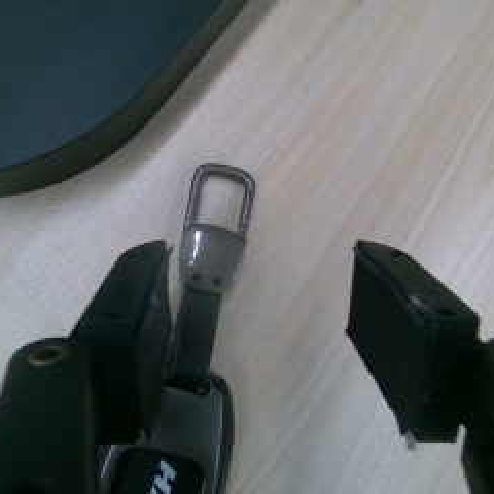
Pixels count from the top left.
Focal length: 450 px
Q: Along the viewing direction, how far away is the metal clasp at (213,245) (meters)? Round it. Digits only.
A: 0.14
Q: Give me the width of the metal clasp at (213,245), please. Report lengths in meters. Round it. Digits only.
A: 0.02
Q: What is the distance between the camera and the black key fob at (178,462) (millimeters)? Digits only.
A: 126
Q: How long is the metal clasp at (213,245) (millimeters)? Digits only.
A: 42
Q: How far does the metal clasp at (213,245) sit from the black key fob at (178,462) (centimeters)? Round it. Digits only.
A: 6
